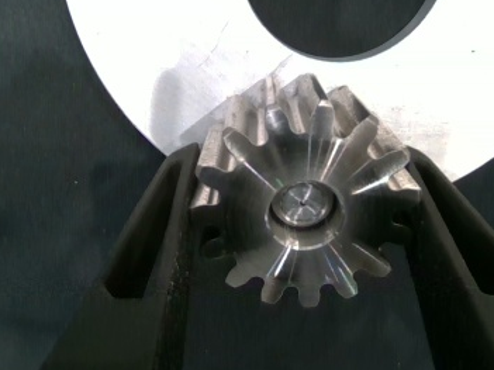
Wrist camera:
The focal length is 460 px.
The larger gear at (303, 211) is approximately 48mm in width.
